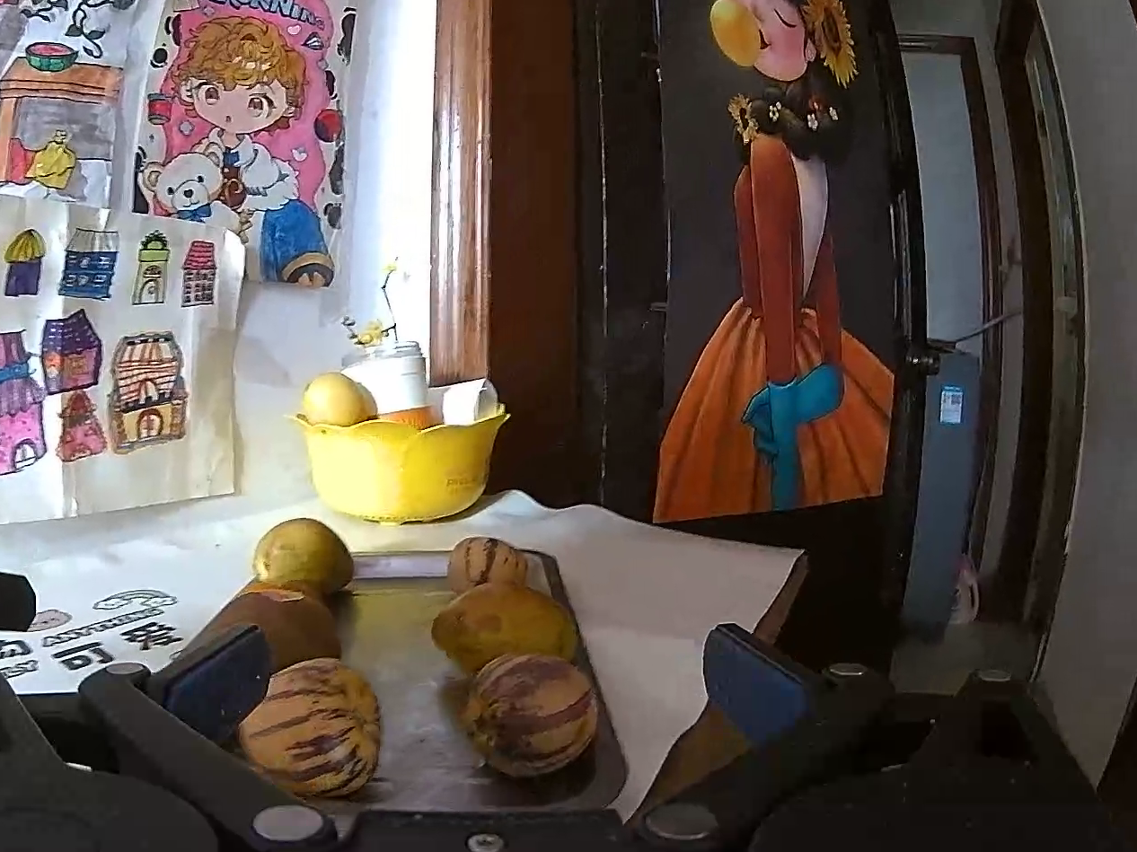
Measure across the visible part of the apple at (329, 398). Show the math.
Physical span ≈ 6.4 cm
Edges: (301, 398), (373, 400)
Span in pixels = √((373 - 301)² + (400 - 398)²) = 72 px
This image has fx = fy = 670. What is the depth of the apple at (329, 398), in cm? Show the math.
Depth = focal length · physical span / span in pixels = 670 · 6.4 / 72 = 59.6 cm
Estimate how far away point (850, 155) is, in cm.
103.5
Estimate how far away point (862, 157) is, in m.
1.05
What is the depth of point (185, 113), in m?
0.53
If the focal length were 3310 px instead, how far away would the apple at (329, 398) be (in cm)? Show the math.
Depth = focal length · physical span / span in pixels = 3310 · 6.4 / 72 = 294.2 cm
